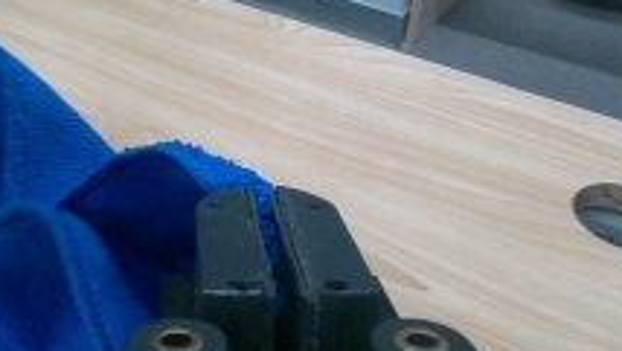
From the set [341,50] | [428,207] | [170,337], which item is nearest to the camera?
[170,337]

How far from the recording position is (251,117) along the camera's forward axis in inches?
15.59

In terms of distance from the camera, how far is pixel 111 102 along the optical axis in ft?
1.307

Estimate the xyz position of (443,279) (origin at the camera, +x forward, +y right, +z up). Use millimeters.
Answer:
(308, 60, -49)

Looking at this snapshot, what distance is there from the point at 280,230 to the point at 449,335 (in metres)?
0.033

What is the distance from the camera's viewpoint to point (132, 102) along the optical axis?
39.9 centimetres

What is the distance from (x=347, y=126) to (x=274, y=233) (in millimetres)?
297

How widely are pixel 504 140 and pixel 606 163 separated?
0.054 m

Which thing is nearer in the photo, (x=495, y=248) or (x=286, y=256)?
(x=286, y=256)

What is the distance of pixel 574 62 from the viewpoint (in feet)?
5.224

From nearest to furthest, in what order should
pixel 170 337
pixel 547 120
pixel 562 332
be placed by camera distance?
pixel 170 337
pixel 562 332
pixel 547 120

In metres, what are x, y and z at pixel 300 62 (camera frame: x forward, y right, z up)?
(0.448, -0.009, 0.079)

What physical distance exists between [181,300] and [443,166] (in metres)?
0.298

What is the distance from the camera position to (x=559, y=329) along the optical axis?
0.292 metres

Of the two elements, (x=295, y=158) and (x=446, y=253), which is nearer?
(x=446, y=253)

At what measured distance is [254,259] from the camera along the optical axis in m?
0.085

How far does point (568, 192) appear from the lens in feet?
1.183

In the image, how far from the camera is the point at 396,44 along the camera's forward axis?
5.341 feet

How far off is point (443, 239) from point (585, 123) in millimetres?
142

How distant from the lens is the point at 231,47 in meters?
0.457

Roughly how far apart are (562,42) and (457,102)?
136.8cm

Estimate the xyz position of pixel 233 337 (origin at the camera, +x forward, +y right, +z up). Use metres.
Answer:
(0.077, -0.010, -0.020)

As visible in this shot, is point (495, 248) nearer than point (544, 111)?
Yes
